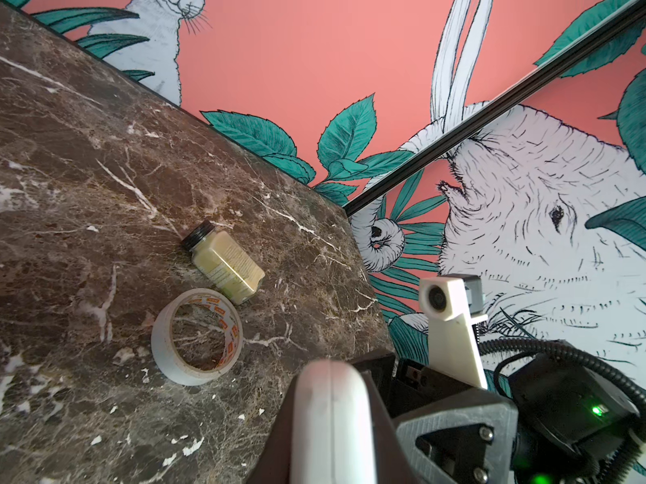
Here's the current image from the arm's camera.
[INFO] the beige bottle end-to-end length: 10.3 cm
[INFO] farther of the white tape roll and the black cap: the black cap
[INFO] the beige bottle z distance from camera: 33.2 cm
